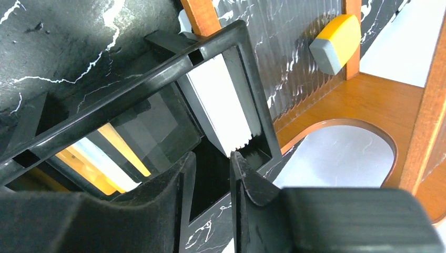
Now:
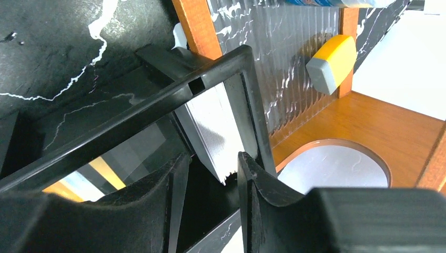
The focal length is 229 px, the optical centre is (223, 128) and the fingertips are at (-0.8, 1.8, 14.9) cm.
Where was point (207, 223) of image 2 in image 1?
[216, 192]
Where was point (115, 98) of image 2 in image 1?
[127, 78]
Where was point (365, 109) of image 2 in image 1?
[374, 89]
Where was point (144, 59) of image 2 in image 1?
[152, 42]
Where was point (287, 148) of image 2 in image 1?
[294, 129]
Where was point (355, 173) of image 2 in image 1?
[367, 155]
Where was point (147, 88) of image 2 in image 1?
[153, 66]
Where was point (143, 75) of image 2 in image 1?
[152, 58]
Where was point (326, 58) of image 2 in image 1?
[328, 38]
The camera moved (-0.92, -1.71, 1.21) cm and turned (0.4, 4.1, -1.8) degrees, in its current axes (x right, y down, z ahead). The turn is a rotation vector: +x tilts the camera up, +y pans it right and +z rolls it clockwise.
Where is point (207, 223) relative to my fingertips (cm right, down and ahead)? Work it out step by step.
In image 1: (216, 192)
Lens distortion: small
Without the rotation = (216, 192) rotated by (-0.4, -4.1, 1.8) degrees = (197, 194)
Parallax in y = 194 - 223 = -29 px
Pixels from centre = 194 - 128 = 66 px
Depth = (focal length * move down - pixels from centre * move ahead) / parallax = (229 * (-1.71) - 66 * 1.21) / (-29) = (-391.59 - 79.86) / (-29) = -471.45 / (-29) = 16.3 cm
Right of the camera = (x - centre x) * depth / focal length = (207 - 223) * 16.3 / 229 = -1.1 cm
Down from the camera = (y - centre y) * depth / focal length = (223 - 128) * 16.3 / 229 = 6.8 cm
Offset = (right, down, depth) - fingertips = (-1.1, 6.8, 16.3) - (-0.8, 1.8, 14.9) = (-0.3, 5.0, 1.4) cm
Between the fingers? no
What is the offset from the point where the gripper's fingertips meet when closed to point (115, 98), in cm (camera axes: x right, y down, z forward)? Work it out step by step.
In image 1: (127, 78)
Lens distortion: small
Without the rotation = (127, 78) rotated by (-0.4, -4.1, 1.8) degrees = (109, 75)
Parallax in y = 75 - 98 = -23 px
Pixels from centre = 75 - 128 = -53 px
Depth = (focal length * move down - pixels from centre * move ahead) / parallax = (229 * (-1.71) - (-53) * 1.21) / (-23) = (-391.59 - (-64.13)) / (-23) = -327.46 / (-23) = 14.2 cm
Right of the camera = (x - centre x) * depth / focal length = (115 - 223) * 14.2 / 229 = -6.7 cm
Down from the camera = (y - centre y) * depth / focal length = (98 - 128) * 14.2 / 229 = -1.9 cm
Offset = (right, down, depth) - fingertips = (-6.7, -1.9, 14.2) - (-0.8, 1.8, 14.9) = (-5.9, -3.7, -0.7) cm
Between the fingers? no
